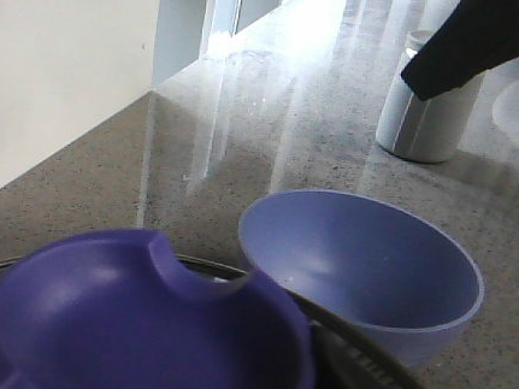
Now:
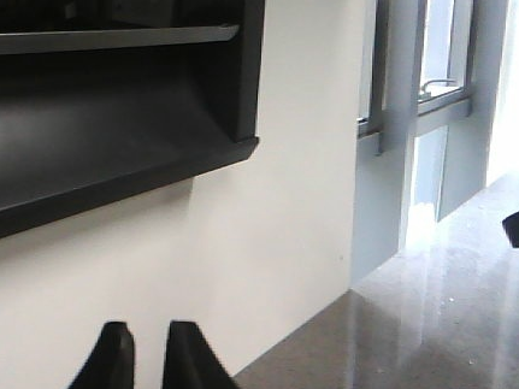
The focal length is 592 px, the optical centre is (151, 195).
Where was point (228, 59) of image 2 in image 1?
out of view
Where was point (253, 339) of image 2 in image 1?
[20, 143]
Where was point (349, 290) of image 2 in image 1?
[151, 91]
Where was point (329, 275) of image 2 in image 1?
[126, 67]
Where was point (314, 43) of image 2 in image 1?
out of view
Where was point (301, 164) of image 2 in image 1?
out of view
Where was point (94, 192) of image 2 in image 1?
out of view
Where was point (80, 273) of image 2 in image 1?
out of view
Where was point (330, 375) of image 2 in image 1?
[125, 187]
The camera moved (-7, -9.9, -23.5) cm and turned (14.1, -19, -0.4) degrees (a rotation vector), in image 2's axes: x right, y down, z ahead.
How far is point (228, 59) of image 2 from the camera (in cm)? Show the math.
Match in image 1: out of view, so can't triangulate
Depth ≈ 53.6 cm
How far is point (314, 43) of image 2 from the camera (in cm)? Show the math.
Match in image 1: out of view, so can't triangulate
Depth ≈ 75.3 cm
